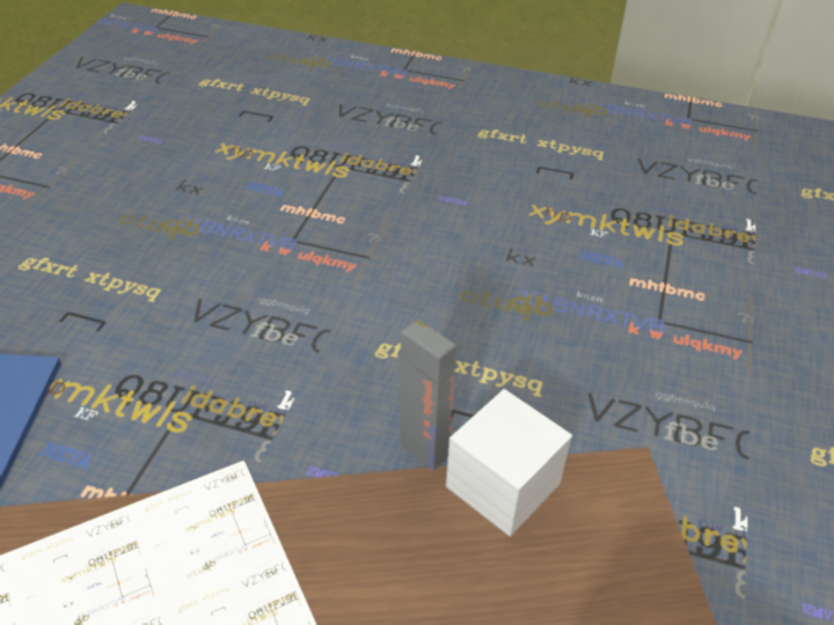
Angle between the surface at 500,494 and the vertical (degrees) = 0
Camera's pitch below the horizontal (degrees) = 45
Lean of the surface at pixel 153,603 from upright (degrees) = 90
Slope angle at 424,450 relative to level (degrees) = 90
